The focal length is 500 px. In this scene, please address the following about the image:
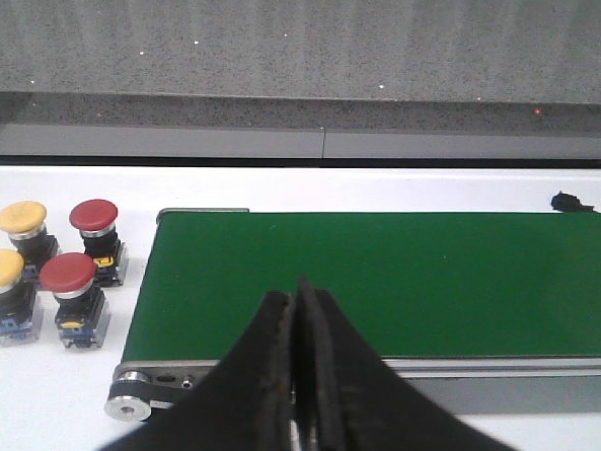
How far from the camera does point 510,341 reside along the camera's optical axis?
1.133 ft

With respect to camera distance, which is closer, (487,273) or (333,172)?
(487,273)

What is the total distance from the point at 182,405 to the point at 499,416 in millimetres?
372

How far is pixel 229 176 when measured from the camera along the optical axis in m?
0.589

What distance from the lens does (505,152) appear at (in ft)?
2.031

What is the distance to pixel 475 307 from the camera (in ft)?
1.202

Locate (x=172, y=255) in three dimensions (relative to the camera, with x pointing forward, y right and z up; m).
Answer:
(0.391, -0.100, -0.024)

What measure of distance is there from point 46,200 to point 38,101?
0.352 feet

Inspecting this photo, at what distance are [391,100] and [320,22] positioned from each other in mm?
250

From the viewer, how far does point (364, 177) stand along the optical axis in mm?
600

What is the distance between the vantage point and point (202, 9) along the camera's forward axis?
0.748 meters

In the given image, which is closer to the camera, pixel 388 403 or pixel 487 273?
pixel 388 403

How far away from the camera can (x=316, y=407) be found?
0.276ft

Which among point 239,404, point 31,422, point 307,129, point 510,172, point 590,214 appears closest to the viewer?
point 239,404

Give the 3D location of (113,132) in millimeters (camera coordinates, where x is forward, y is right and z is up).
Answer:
(571, -216, 108)

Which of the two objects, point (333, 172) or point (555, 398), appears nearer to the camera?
point (555, 398)

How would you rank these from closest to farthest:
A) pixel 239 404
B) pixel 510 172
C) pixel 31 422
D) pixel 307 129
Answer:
pixel 239 404
pixel 31 422
pixel 307 129
pixel 510 172

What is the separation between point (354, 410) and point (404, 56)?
63.7 centimetres

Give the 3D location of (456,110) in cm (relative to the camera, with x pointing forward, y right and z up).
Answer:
(56.3, 17.7, 13.0)

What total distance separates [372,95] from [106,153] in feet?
1.053

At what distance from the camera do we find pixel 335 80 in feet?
1.905

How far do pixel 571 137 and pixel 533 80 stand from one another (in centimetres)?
8.2

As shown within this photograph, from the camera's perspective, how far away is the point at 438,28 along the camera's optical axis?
729 mm
